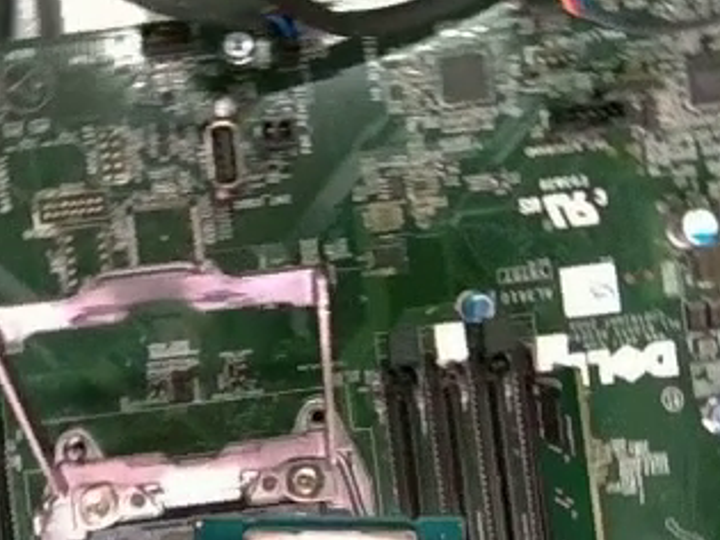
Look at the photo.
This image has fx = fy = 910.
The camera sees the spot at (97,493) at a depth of 195 millimeters.
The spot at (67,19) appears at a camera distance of 220 millimeters.
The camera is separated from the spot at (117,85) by 208 millimeters.
